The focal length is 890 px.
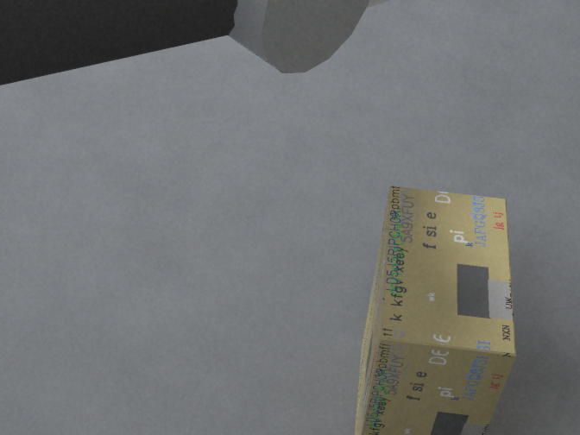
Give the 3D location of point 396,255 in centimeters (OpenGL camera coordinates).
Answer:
(5.4, -1.9, -45.2)

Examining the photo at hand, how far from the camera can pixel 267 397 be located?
57.3 centimetres

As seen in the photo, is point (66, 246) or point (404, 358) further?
point (66, 246)

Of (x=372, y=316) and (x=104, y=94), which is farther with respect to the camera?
(x=104, y=94)

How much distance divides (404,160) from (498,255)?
0.284m

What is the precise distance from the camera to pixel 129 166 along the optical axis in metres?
0.712

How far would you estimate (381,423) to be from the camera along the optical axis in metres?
0.472

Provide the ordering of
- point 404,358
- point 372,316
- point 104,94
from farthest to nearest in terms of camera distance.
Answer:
point 104,94 → point 372,316 → point 404,358

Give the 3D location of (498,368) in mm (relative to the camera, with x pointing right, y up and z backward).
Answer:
(100, -72, -423)

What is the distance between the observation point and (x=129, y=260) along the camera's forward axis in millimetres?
646

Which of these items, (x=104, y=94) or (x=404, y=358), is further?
(x=104, y=94)

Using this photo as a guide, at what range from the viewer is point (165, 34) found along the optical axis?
381mm

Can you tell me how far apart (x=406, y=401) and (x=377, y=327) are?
42mm

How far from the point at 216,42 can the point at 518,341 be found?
1.314 ft

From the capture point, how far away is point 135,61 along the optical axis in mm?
804

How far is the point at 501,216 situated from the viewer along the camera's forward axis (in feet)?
1.556

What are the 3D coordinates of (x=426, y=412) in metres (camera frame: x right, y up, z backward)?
(0.071, -0.101, -0.459)

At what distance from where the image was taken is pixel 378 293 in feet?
1.563

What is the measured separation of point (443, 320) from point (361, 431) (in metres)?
0.098

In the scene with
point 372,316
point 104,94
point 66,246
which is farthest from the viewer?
point 104,94

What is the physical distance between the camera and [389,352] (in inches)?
16.70

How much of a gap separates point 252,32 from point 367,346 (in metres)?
0.217

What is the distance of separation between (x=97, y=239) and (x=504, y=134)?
35.2 centimetres
